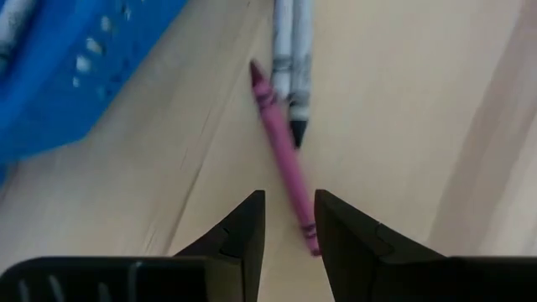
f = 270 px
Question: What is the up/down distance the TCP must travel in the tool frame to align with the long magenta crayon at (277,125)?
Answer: 24mm up.

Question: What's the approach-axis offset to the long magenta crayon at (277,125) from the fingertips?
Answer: 24mm.

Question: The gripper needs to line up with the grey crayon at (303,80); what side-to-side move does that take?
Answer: 7mm to the right.

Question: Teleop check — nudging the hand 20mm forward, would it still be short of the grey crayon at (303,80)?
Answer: Yes.

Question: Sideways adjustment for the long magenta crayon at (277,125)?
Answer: 5mm to the left.

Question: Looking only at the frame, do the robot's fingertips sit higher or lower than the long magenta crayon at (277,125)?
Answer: Lower.

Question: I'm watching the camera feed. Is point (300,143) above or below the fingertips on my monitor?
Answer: Above.

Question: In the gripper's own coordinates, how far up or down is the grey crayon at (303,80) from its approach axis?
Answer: 43mm up.

